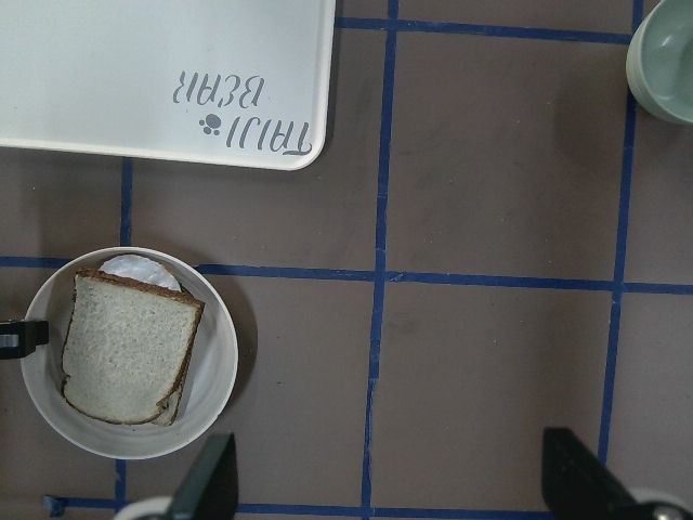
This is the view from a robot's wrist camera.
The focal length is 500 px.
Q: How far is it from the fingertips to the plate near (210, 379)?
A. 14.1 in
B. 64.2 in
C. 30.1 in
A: A. 14.1 in
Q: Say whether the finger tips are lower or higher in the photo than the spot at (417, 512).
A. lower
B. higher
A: B. higher
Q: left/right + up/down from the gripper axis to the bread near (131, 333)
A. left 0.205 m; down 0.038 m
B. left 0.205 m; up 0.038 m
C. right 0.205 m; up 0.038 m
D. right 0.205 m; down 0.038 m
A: A. left 0.205 m; down 0.038 m
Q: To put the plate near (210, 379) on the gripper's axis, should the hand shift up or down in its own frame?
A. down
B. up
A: A. down
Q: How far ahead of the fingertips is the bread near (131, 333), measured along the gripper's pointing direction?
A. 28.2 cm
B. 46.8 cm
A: A. 28.2 cm
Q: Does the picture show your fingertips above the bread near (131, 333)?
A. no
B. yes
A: A. no
